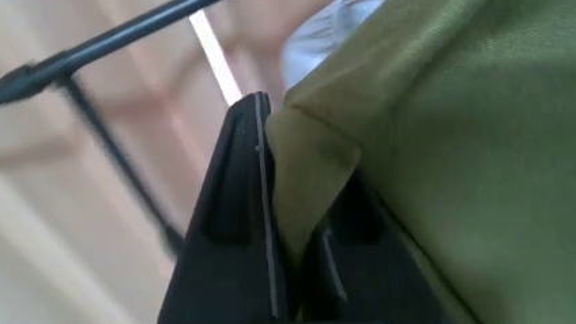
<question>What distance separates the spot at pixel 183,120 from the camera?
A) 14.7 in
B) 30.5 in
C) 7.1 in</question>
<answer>B</answer>
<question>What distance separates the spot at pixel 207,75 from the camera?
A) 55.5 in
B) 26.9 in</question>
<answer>B</answer>
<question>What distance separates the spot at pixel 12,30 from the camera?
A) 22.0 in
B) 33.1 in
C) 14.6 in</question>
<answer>A</answer>
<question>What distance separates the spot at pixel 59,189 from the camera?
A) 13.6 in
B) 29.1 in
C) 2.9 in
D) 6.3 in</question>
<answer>B</answer>
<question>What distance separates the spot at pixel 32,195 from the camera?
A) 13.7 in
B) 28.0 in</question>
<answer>B</answer>
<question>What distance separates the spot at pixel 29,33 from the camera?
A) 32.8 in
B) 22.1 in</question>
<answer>B</answer>
